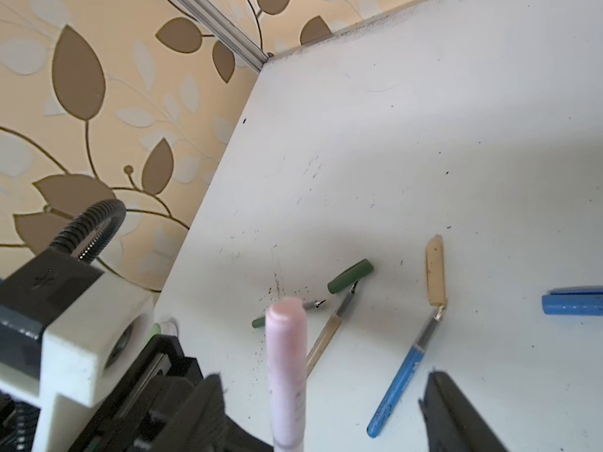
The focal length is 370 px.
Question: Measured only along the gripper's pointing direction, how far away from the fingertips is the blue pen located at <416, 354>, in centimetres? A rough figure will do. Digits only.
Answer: 16

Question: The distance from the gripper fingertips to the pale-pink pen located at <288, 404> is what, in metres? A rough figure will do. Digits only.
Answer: 0.03

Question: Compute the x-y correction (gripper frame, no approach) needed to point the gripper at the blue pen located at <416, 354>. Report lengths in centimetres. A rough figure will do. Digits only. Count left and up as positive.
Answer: (-8, -17)

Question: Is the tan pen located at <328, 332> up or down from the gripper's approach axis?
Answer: down

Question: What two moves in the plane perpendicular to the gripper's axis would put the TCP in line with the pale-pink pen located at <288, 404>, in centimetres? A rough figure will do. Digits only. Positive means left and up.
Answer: (1, -3)

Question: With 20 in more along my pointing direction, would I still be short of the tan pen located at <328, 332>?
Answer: No.

